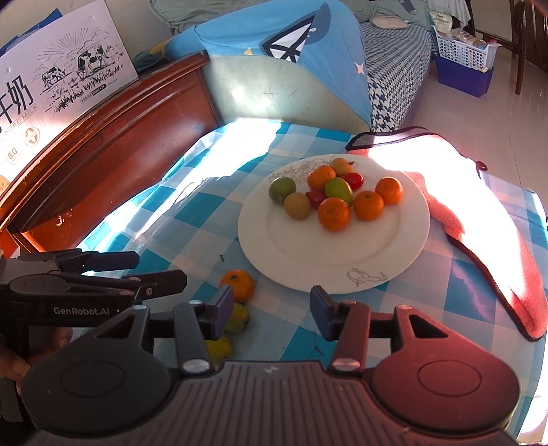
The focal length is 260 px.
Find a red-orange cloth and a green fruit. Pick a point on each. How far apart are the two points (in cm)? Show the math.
Red-orange cloth: pixel (478, 225), depth ≈ 18.6 cm
Green fruit: pixel (282, 186), depth ≈ 28.1 cm
Offset in the image plane ≈ 19.3 cm
Depth offset = 28.1 − 18.6 = 9.5 cm
Straight-line distance = √(offset in the image plane² + depth offset²) = √(19.3² + 9.5²) = 21.5 cm
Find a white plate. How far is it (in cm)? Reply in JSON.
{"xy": [297, 254], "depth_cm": 24.1}
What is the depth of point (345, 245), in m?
0.23
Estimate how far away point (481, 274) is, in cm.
17.7
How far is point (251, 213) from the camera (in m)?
0.29
